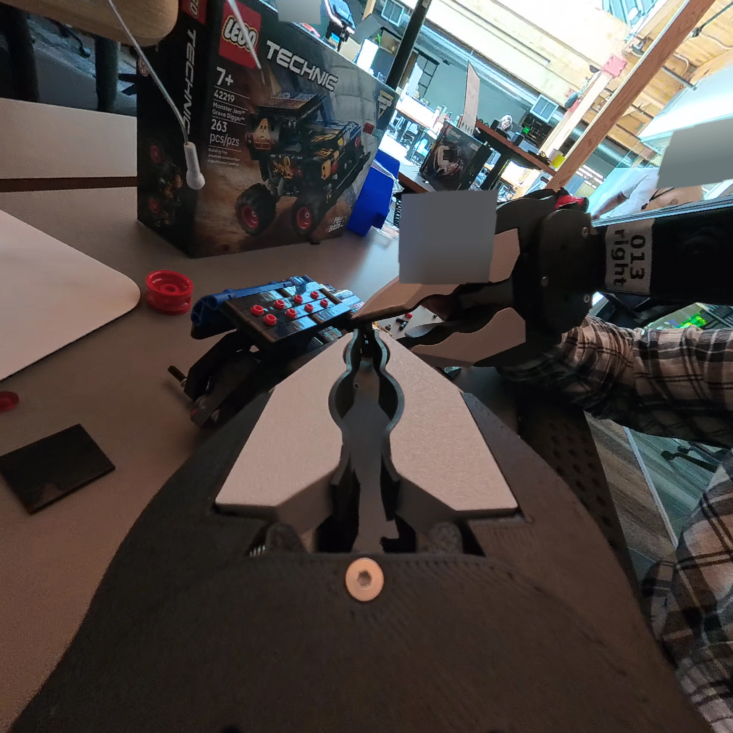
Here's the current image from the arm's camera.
Of pixel (222, 443) and pixel (139, 357), which sits deeper in the scene?
My answer is pixel (139, 357).

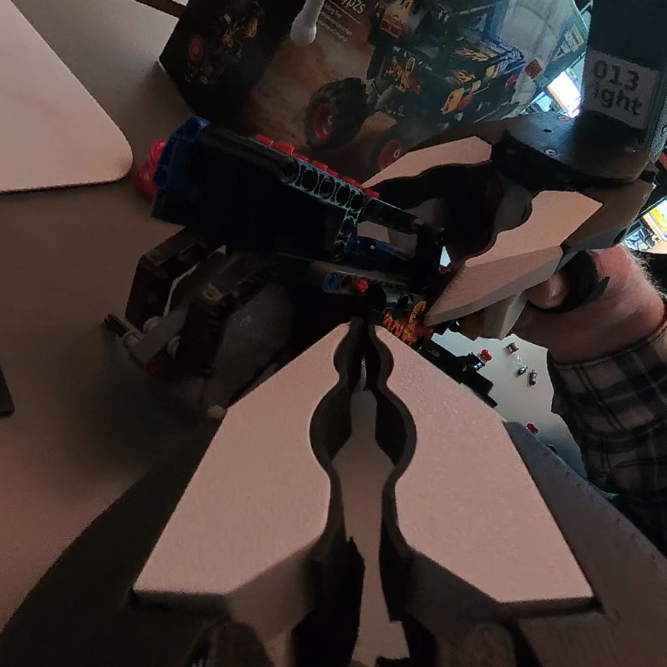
Of pixel (612, 383) and pixel (570, 76), which sits deeper in the scene?
My answer is pixel (570, 76).

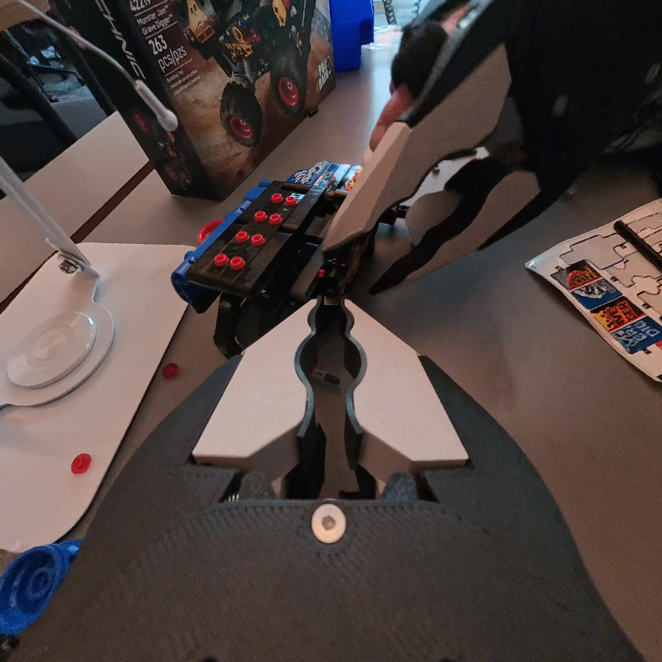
Of pixel (507, 92) and pixel (317, 427), which sits deeper in the scene?
My answer is pixel (317, 427).

